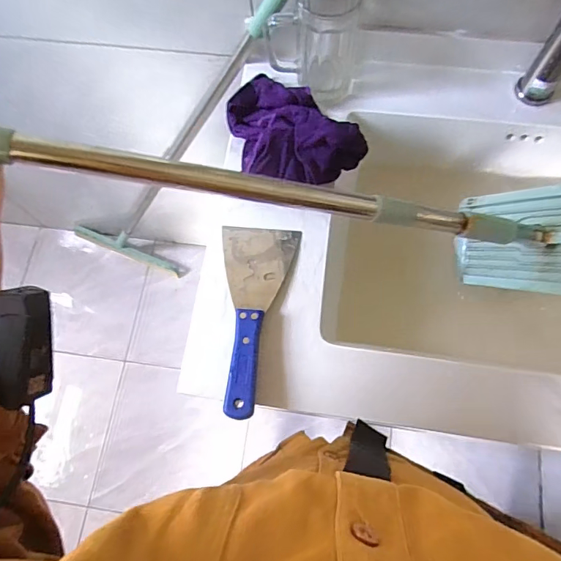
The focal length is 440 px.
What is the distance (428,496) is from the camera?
0.736 feet

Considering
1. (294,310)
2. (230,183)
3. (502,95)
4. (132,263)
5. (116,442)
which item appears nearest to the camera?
(230,183)

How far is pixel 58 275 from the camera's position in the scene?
1420 millimetres

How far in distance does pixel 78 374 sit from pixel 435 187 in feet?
3.718

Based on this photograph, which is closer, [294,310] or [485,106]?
[294,310]

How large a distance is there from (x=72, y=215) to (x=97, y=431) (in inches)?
28.12

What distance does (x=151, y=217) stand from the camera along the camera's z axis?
1.425 metres

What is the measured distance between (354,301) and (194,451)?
757 mm

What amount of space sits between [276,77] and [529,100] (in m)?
0.346

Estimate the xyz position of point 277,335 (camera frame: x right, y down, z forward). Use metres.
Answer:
(-0.003, 0.062, 0.506)

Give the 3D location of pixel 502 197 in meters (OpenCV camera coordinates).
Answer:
(0.280, -0.105, 0.556)

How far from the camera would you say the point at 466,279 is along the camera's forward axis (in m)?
0.607

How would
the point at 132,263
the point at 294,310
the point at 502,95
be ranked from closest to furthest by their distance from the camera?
the point at 294,310 < the point at 502,95 < the point at 132,263

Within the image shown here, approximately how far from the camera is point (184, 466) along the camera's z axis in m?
1.223

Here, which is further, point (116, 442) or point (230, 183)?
point (116, 442)

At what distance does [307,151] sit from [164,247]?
39.88 inches

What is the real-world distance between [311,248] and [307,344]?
11.9 centimetres

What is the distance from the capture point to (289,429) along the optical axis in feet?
4.073

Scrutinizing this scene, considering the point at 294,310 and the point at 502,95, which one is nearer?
the point at 294,310

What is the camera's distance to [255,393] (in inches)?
18.67

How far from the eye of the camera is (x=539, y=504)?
3.862 feet

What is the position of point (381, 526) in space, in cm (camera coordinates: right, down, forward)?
(4.6, 11.1, 20.0)

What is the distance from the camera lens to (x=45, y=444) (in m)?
1.226
